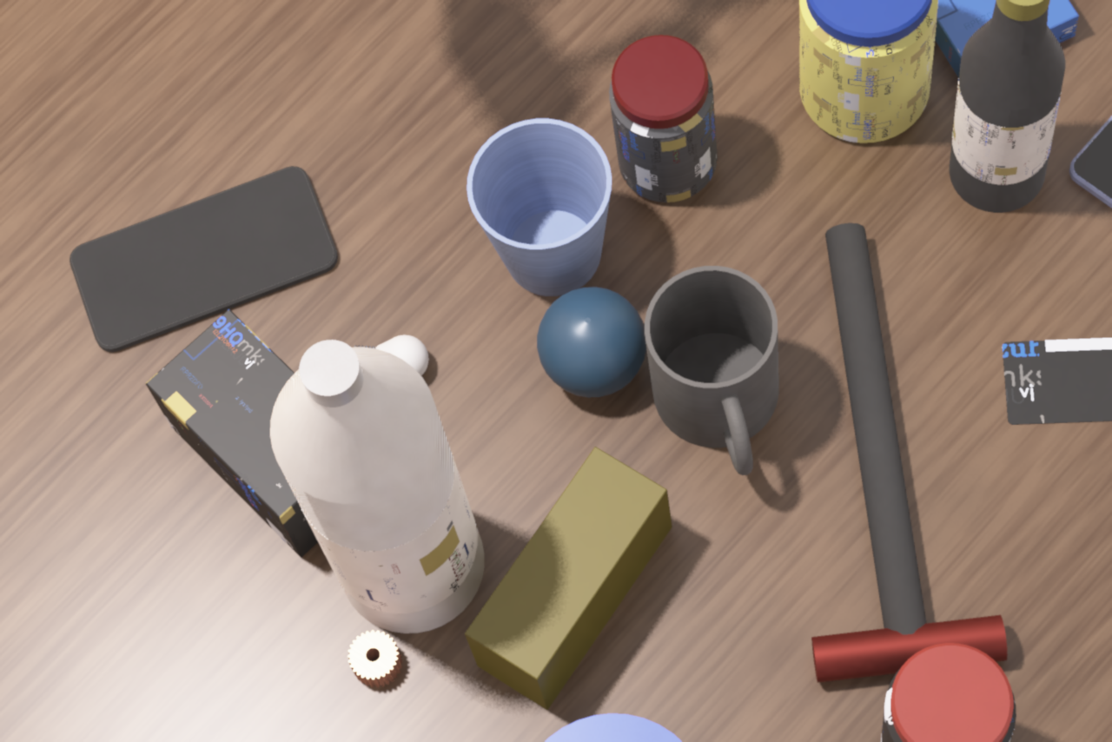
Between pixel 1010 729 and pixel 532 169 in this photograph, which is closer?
pixel 1010 729

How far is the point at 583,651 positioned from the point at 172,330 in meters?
0.338

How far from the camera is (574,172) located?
5.456ft

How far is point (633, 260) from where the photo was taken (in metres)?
1.696

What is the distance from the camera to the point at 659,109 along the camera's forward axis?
1606mm

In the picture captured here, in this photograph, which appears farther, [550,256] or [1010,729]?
[550,256]

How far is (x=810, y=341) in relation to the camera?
166.5cm

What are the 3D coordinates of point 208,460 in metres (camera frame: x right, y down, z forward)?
(-0.212, 0.055, 1.651)

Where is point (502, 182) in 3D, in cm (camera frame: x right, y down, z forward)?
(-3.3, -11.5, 166.1)

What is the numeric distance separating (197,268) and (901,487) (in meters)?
0.463

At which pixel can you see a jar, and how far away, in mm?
(664, 118), 1605 mm

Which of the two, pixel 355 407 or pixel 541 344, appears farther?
pixel 541 344

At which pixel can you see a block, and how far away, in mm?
(570, 578), 1549 mm

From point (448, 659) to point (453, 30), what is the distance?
425 millimetres

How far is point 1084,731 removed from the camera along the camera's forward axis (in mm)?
1559

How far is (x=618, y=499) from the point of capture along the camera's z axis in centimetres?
156.5

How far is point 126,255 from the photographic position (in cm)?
171.7

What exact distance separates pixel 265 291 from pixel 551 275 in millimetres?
187

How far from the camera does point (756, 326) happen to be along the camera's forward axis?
1.630m
